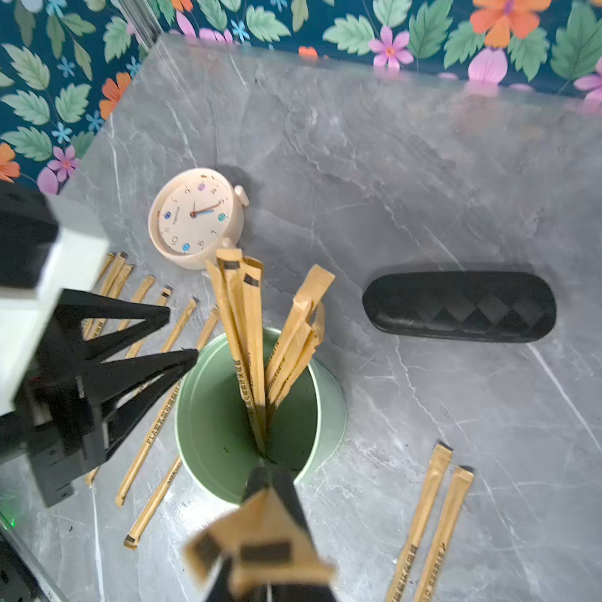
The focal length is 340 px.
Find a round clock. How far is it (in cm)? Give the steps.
Location: (196, 220)
Endpoints: (172, 260), (222, 175)
Span in pixels = sqrt((222 - 172)^2 + (260 - 175)^2) = 99 px
True span ≈ 12.4 cm
Distance from the camera = focal length * true span / span in pixels = 340 * 12.4 / 99 = 42.6 cm
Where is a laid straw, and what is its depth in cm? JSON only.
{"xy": [210, 322], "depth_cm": 42.0}
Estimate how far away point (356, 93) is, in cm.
46.3
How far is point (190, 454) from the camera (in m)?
0.234
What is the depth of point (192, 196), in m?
0.455
